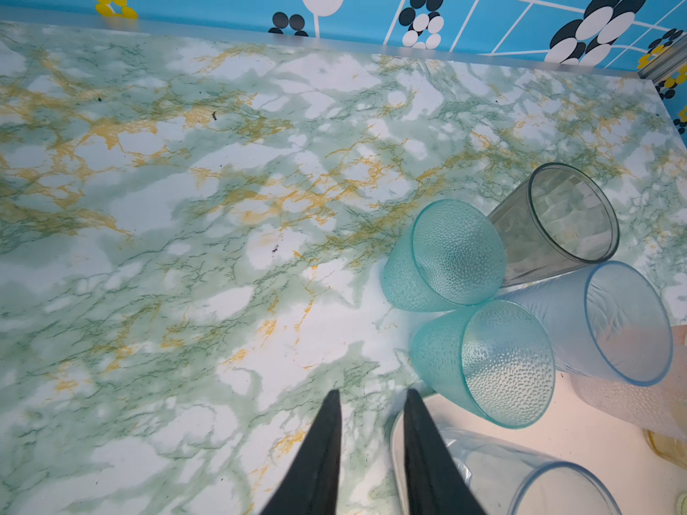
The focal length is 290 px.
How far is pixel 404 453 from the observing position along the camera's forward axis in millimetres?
89

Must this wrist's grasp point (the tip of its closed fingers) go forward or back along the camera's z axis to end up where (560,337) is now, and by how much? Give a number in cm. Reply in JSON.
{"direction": "forward", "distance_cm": 11.5}

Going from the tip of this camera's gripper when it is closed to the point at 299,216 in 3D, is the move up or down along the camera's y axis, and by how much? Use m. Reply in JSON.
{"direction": "up", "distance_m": 0.088}

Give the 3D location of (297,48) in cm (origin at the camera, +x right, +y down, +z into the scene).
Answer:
(-5.9, -25.6, 36.8)

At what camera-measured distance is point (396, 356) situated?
0.983 ft

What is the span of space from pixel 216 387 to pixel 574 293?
0.298 m

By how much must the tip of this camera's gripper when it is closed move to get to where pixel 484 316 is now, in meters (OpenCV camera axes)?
(0.093, -0.006, 0.104)

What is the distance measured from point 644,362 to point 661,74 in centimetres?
70.6

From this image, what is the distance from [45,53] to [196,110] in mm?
144

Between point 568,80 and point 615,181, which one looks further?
point 568,80

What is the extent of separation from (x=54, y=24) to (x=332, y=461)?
46.7cm

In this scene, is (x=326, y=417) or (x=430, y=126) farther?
(x=430, y=126)

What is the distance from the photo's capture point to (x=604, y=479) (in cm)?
30.3

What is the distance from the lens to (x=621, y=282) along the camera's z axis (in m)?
0.221

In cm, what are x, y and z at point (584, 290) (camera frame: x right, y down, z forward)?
(17.4, 2.3, 19.4)

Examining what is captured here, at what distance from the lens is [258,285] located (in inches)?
11.50

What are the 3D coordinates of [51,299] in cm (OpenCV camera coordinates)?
(-23.4, 3.1, 26.1)

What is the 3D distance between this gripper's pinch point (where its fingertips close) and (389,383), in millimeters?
212

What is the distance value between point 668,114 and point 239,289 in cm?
89.9

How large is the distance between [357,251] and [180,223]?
0.176 meters

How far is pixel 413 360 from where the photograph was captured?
285mm

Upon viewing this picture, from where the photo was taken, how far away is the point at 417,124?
375 millimetres

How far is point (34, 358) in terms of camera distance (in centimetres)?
25.1

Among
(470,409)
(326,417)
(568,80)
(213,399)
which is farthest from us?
(568,80)

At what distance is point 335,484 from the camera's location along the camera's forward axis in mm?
84

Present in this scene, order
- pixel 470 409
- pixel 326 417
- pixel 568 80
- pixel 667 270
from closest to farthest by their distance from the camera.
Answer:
pixel 326 417 → pixel 470 409 → pixel 667 270 → pixel 568 80

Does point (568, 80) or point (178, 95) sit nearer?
point (178, 95)
